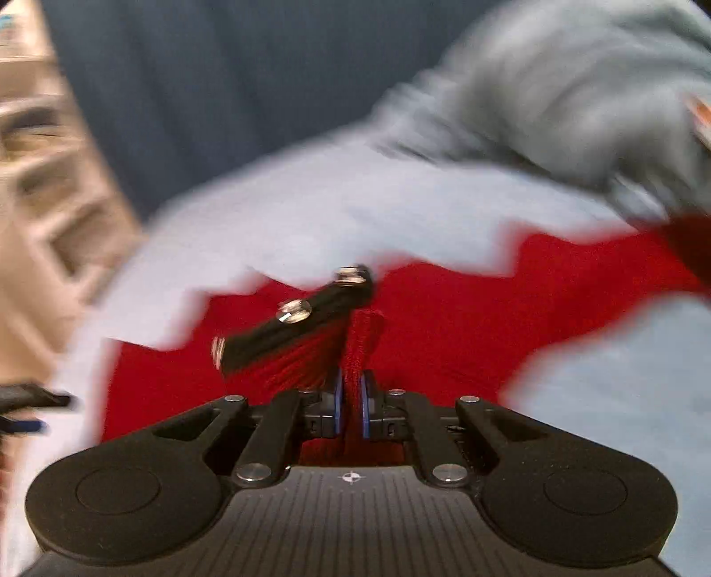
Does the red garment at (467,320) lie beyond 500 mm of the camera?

no

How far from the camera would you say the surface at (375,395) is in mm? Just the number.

101

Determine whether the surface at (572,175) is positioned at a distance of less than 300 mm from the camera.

no

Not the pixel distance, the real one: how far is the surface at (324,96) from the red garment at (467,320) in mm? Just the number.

1045

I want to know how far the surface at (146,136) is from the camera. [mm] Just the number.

934

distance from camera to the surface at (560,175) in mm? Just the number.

415

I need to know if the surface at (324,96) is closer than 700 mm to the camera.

no

